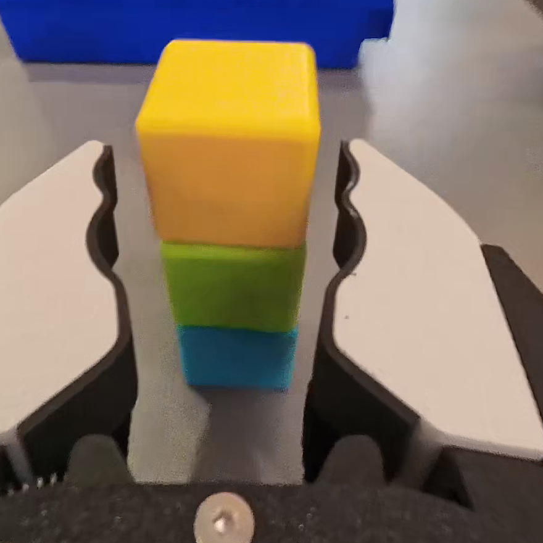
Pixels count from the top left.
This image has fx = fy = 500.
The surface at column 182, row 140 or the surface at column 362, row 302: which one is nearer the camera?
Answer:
surface at column 362, row 302
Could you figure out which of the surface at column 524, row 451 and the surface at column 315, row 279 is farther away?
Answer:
surface at column 315, row 279
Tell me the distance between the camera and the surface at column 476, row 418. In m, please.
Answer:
0.069
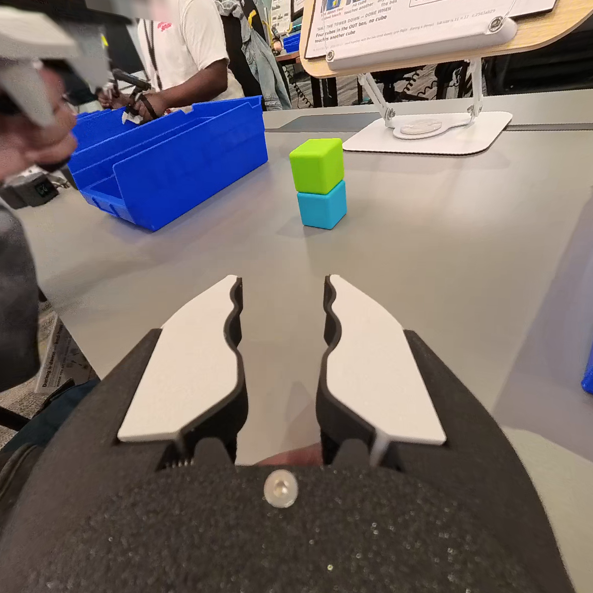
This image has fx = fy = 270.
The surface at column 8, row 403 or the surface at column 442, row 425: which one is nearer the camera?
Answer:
surface at column 442, row 425
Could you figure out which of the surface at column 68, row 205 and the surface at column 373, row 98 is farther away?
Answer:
surface at column 68, row 205
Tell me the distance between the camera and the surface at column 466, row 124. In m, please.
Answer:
0.447
